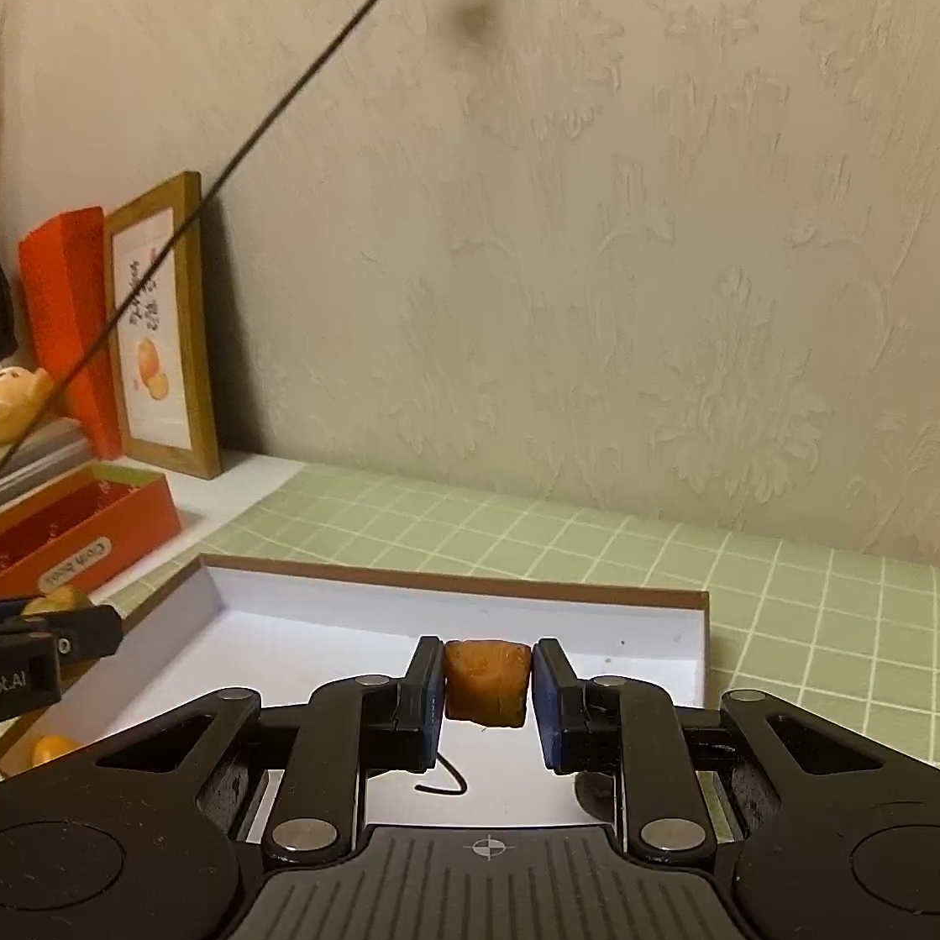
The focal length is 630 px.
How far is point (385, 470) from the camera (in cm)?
63.0
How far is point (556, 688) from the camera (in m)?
0.10
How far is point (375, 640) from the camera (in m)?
0.37
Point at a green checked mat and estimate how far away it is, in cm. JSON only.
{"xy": [869, 637], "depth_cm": 30.7}
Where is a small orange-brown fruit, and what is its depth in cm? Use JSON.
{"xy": [488, 683], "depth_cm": 12.5}
